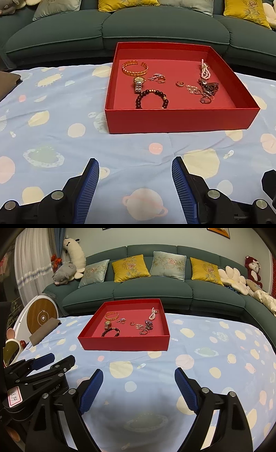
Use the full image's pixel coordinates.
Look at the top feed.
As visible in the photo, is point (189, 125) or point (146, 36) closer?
point (189, 125)

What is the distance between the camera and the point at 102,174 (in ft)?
0.670

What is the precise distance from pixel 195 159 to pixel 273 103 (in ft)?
0.904

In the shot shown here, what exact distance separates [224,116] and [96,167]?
0.651ft

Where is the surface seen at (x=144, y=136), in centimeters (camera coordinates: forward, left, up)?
(24.9, -0.9, -3.6)

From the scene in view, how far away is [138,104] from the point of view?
0.965 feet

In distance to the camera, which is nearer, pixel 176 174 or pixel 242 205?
pixel 242 205

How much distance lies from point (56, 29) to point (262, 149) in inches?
41.95

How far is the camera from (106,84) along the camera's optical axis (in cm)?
34.4

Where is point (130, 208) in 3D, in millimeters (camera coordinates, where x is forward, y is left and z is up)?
(173, 9, -111)

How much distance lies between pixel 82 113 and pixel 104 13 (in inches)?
37.03

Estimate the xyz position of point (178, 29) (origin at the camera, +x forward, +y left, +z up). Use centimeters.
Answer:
(79.6, -21.3, 43.6)

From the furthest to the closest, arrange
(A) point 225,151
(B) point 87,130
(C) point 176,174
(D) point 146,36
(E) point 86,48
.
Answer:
(E) point 86,48 → (D) point 146,36 → (B) point 87,130 → (A) point 225,151 → (C) point 176,174

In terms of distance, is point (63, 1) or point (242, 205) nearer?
point (242, 205)

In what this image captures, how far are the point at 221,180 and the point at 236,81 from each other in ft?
0.641

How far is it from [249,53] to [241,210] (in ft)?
3.386

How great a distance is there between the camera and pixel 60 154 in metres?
0.224

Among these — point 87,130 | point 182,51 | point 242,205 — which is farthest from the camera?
point 182,51

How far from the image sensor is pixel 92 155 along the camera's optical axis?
0.740ft

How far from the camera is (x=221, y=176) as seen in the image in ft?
0.649

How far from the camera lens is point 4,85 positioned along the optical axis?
0.342 metres

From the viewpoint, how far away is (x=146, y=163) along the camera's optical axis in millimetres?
216

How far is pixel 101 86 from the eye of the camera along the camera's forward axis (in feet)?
1.107
